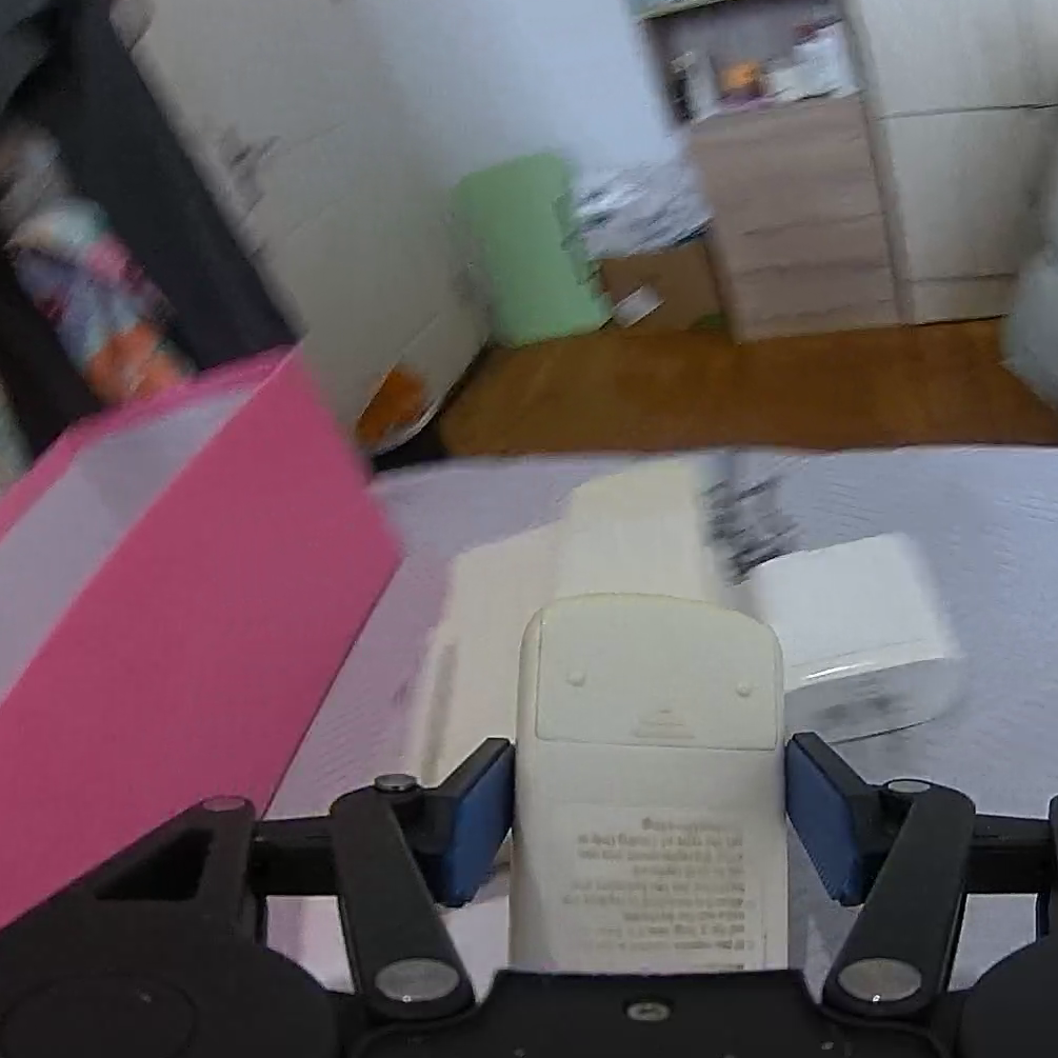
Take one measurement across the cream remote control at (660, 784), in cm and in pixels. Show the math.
True size ≈ 4.4 cm
Edge pixels: (516, 784), (782, 784)
Size in pixels = 782 − 516 = 266 px
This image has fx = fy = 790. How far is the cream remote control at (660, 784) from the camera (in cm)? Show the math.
Distance = focal length × true size ÷ size in pixels = 790 × 4.4 ÷ 266 = 13.1 cm
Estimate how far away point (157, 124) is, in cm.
70.3
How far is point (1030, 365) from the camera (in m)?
0.846
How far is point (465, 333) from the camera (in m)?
2.352
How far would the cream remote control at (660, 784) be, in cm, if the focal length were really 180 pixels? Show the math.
Distance = focal length × true size ÷ size in pixels = 180 × 4.4 ÷ 266 = 3.0 cm
